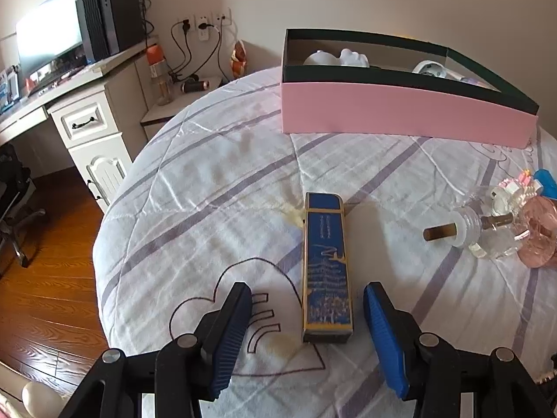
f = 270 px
Answer: to be horizontally centred in the photo, the pink open box seen at column 399, row 115 moves left.
toward the long blue-and-gold box seen at column 327, row 264, the camera-relative depth direction for the pink open box seen at column 399, row 115: closer
In image terms, the vertical direction the pink open box seen at column 399, row 115 must move to reach the long blue-and-gold box seen at column 327, row 264 is down.
